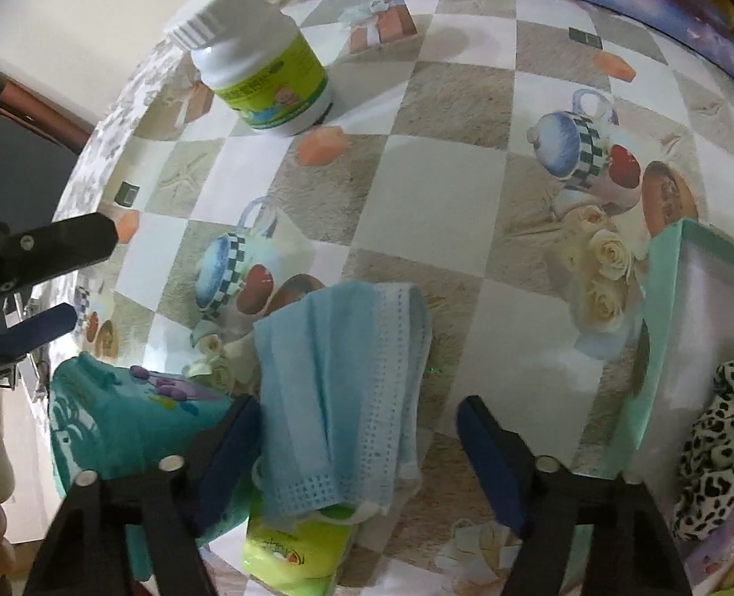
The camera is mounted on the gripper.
| the spot at pixel column 229, row 279 z distance from camera | 17 cm. |
| the spot at pixel column 445, row 218 depth (from camera) | 14 cm. |
| the spot at pixel column 347, row 191 distance from lens | 16 cm. |
| camera depth of the spot at pixel column 499, row 386 | 12 cm. |
| the spot at pixel column 262, row 311 camera depth | 16 cm. |
| sensor-to-spot at pixel column 357, row 143 distance | 16 cm. |
